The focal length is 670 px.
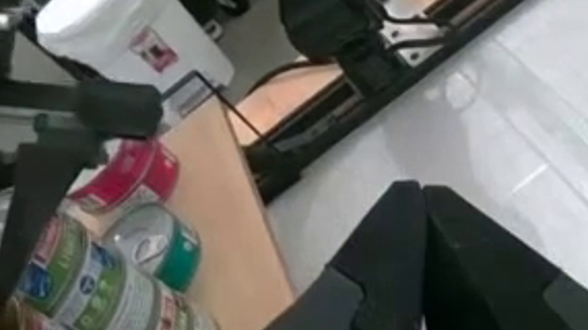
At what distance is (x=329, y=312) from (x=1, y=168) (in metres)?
0.64

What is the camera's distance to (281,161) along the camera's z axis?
2.405 ft

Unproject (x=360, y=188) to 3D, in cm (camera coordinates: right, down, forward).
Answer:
(6.8, 2.3, 67.8)

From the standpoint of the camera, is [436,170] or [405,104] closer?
[436,170]

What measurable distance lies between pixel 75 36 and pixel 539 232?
2004 millimetres

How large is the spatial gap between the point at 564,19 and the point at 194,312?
452 millimetres

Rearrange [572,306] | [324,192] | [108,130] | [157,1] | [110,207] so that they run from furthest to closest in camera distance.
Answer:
[157,1] → [324,192] → [110,207] → [108,130] → [572,306]

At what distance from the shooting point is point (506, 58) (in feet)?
2.15

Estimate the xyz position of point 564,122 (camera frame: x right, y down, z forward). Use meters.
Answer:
(0.240, -0.037, 0.572)

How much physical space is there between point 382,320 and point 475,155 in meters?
0.57

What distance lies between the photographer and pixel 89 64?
2385 millimetres

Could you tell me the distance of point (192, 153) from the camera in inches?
23.99

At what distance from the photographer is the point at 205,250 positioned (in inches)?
20.49

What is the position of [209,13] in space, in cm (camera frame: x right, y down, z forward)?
(-35.4, -64.8, 284.8)

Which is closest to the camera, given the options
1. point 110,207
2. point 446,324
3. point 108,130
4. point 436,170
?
point 446,324

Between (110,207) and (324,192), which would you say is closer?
(110,207)

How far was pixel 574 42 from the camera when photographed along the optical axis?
61.4 cm

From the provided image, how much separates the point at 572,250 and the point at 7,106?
410mm

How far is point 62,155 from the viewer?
0.27 meters

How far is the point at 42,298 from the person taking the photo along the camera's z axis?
1.160 ft

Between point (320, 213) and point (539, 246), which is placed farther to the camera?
point (320, 213)

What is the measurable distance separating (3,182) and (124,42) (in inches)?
69.33

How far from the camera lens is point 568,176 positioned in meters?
0.54
